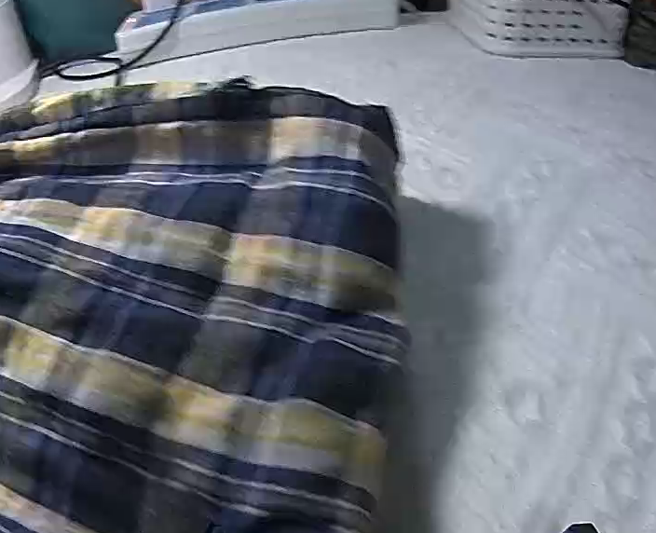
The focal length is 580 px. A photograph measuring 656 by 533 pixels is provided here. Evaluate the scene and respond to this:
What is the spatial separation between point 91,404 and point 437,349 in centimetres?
9.2

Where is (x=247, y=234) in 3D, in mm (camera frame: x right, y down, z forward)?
(-21, -9, 150)

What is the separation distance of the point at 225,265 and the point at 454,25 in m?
0.30

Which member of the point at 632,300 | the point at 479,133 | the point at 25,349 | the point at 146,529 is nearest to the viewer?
the point at 146,529

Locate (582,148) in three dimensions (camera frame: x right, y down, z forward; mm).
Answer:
(109, -56, 234)

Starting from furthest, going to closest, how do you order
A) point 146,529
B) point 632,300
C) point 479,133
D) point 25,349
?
point 479,133, point 632,300, point 25,349, point 146,529

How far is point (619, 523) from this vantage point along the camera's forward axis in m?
0.11

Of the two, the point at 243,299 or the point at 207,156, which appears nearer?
the point at 243,299

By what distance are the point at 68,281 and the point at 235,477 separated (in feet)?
0.23

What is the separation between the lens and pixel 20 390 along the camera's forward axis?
0.12 m

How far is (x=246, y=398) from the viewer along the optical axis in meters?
0.12

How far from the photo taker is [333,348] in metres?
0.13

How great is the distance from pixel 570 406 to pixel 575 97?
0.20 m

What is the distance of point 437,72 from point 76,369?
249mm

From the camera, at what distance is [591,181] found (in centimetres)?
21.5

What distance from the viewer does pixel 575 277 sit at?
173 mm

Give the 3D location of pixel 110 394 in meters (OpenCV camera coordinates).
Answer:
(-0.050, 0.027, 0.123)

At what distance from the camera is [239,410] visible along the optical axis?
12.0 cm

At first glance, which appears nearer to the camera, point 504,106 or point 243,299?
point 243,299

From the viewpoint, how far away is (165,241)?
150 mm

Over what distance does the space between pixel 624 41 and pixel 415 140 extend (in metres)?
0.18

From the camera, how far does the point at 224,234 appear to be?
151 millimetres

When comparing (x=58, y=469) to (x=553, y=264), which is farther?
(x=553, y=264)
